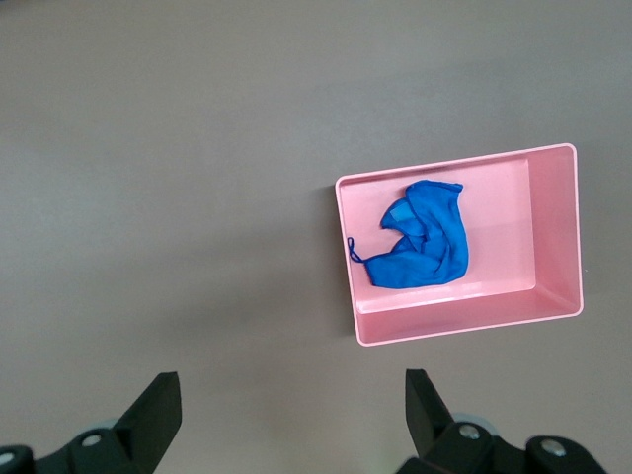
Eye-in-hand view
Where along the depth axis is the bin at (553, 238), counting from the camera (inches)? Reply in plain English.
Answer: About 22.7 inches from the camera.
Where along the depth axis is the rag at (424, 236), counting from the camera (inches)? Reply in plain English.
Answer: About 23.8 inches from the camera.
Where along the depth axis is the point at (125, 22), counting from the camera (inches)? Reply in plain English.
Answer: About 22.4 inches from the camera.
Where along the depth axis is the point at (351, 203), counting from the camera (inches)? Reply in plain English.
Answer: About 24.1 inches from the camera.
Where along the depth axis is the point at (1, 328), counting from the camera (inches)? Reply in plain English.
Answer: About 25.8 inches from the camera.
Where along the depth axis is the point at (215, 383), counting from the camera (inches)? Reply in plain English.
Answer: About 26.3 inches from the camera.
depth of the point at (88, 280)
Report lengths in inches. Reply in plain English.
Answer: Its depth is about 25.1 inches.
